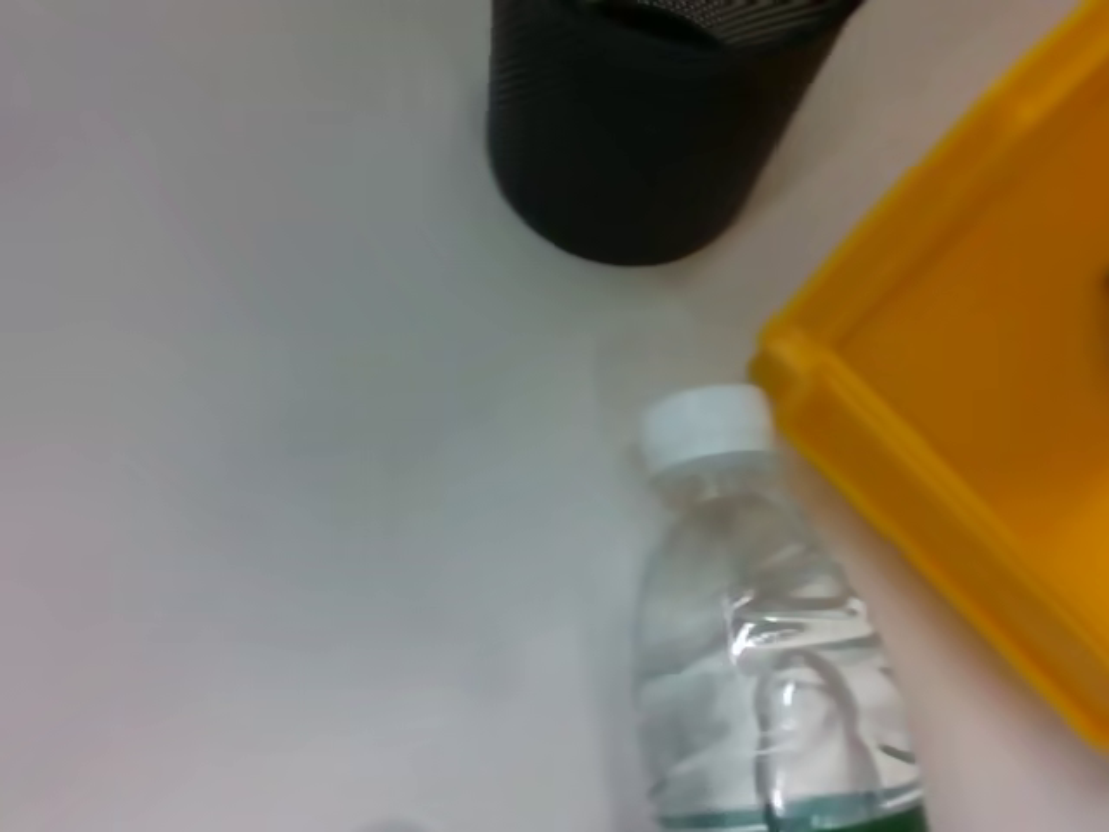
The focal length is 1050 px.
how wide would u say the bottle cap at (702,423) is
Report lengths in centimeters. Approx. 1.6 cm
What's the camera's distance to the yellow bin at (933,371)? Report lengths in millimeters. Approx. 295 mm
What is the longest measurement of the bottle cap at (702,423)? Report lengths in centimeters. Approx. 3.1 cm
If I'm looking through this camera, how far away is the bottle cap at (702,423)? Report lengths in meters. Approx. 0.242 m
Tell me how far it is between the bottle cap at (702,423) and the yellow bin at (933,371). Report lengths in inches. Approx. 3.5 in
